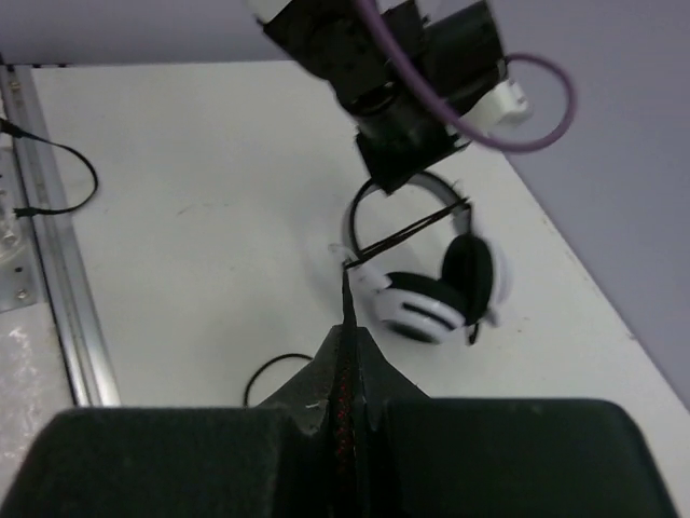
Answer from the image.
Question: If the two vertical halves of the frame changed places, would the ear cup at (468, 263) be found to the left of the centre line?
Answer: Yes

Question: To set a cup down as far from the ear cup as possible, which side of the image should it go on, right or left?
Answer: Left

